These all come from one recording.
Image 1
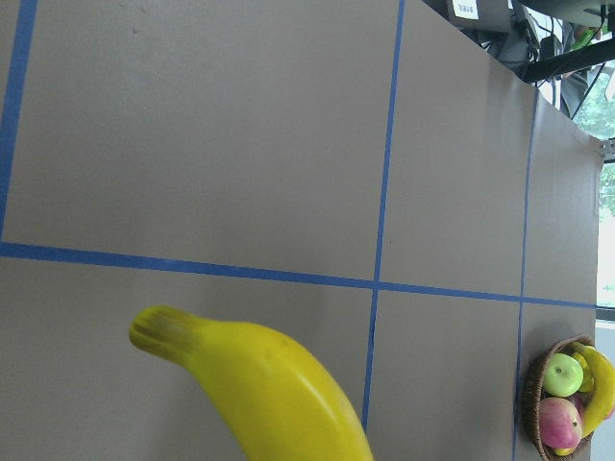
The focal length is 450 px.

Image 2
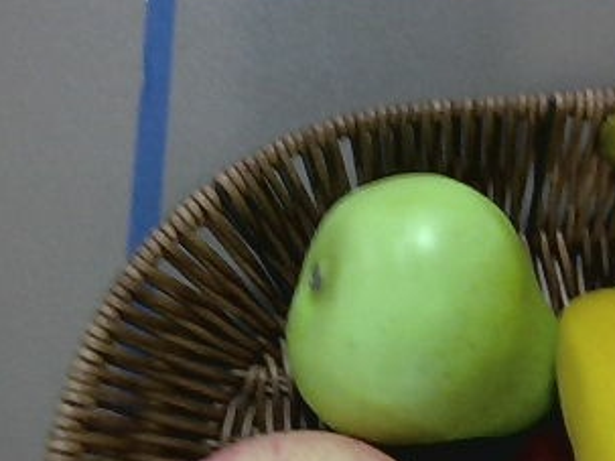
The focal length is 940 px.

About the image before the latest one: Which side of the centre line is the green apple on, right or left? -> right
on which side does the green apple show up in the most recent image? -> right
